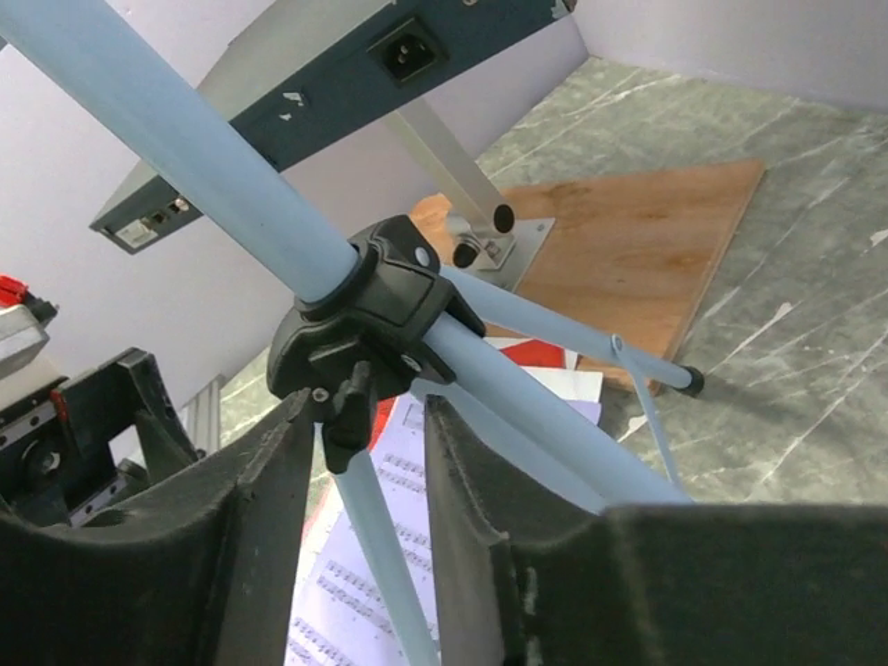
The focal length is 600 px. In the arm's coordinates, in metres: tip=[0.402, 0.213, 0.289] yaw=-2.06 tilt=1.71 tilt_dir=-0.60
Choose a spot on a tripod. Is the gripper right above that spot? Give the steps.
Tripod: at (77, 40)
Spot straight below the gripper: (365, 405)
Gap right in the image ≈ 0.002 m
Gap up in the image ≈ 0.027 m
Image right, in the arm's axes = (cos(yaw), sin(yaw)) = (cos(-2.06), sin(-2.06)) = (-0.470, -0.883)
Image up, in the arm's axes = (-sin(yaw), cos(yaw)) = (0.883, -0.470)
Move = gap right × image right + gap up × image up = 0.002 × (-0.470, -0.883) + 0.027 × (0.883, -0.470) = (0.023, -0.014) m
New position = tip + move = (0.402, 0.213) + (0.023, -0.014) = (0.425, 0.199) m
Distance to move = √(0.023² + (-0.014)²) = 0.027 m
Lined up (within 0.02 m)? 0.027 ≥ 0.02, so no
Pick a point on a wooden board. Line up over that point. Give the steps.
Wooden board: at (636, 243)
Spot straight below the gripper: (365, 405)
Gap right in the image ≈ 0.073 m
Gap up in the image ≈ 0.338 m
Image right, in the arm's axes = (cos(yaw), sin(yaw)) = (cos(-2.06), sin(-2.06)) = (-0.470, -0.883)
Image up, in the arm's axes = (-sin(yaw), cos(yaw)) = (0.883, -0.470)
Move = gap right × image right + gap up × image up = 0.073 × (-0.470, -0.883) + 0.338 × (0.883, -0.470) = (0.264, -0.223) m
New position = tip + move = (0.402, 0.213) + (0.264, -0.223) = (0.666, -0.010) m
Distance to move = √(0.264² + (-0.223)²) = 0.346 m
Lined up already (within 0.02 m)? 0.346 ≥ 0.02, so no
